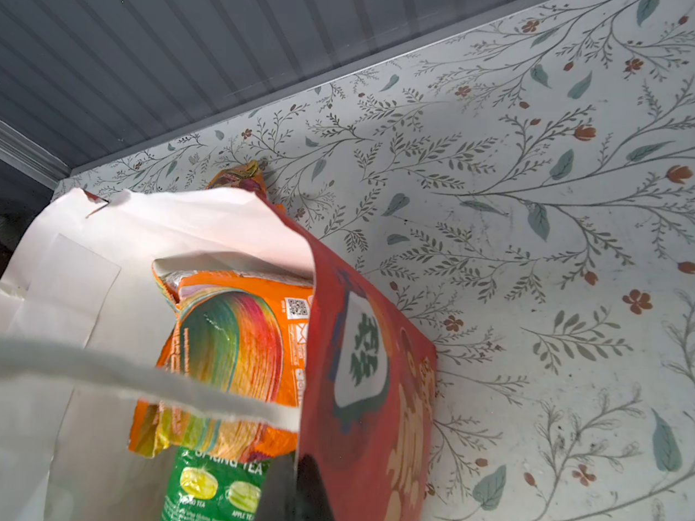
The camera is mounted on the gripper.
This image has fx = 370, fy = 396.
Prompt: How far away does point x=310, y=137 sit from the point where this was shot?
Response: 19.5in

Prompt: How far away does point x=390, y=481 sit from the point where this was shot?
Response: 5.6in

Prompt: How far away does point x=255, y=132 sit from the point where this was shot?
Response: 21.3in

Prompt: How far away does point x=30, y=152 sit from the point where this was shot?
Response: 26.9in

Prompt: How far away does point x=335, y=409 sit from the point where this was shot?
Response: 4.0in

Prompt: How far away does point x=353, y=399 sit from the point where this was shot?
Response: 4.4in

